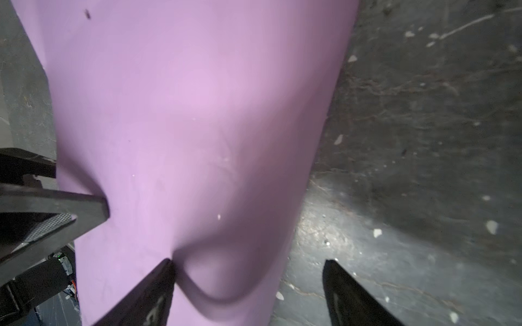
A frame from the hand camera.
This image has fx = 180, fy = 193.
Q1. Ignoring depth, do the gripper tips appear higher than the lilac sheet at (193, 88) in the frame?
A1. no

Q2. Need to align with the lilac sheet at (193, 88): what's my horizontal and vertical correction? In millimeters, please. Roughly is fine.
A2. left 18, up 81

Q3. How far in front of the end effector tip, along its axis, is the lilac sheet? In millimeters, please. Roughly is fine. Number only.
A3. 5

